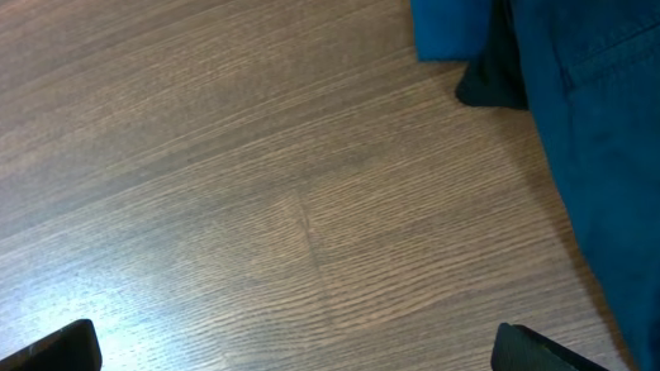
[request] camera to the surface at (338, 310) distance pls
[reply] Somewhere near 258 mm.
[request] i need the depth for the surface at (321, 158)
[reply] That's 285 mm.
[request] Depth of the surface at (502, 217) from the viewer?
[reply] 258 mm, roughly.
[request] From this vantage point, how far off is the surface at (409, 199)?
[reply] Approximately 269 mm.
